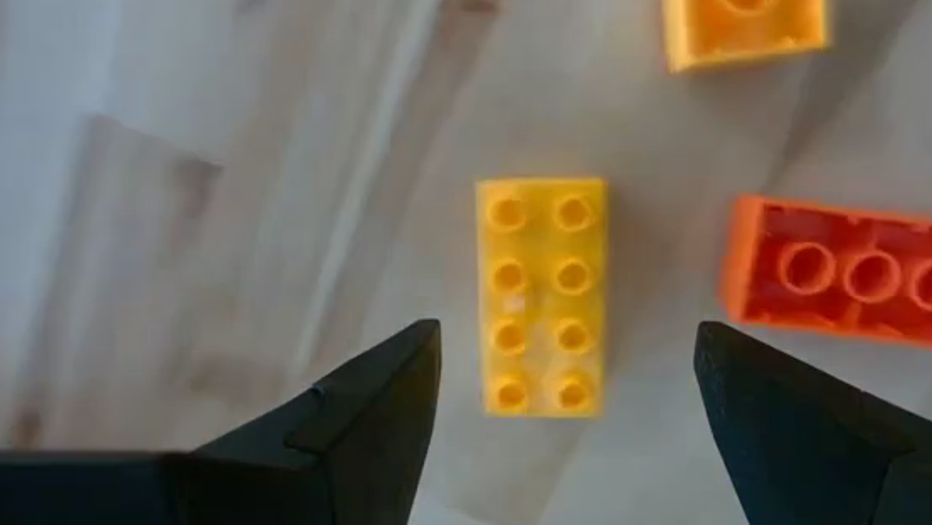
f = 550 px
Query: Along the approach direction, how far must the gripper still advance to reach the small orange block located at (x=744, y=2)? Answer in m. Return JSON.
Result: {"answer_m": 0.043}
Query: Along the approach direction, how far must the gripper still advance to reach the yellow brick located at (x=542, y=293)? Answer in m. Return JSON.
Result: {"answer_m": 0.032}
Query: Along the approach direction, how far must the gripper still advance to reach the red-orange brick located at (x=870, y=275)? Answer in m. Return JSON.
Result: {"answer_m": 0.030}
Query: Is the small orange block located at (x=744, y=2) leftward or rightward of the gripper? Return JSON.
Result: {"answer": "right"}
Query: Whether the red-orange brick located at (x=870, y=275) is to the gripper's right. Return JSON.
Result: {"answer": true}
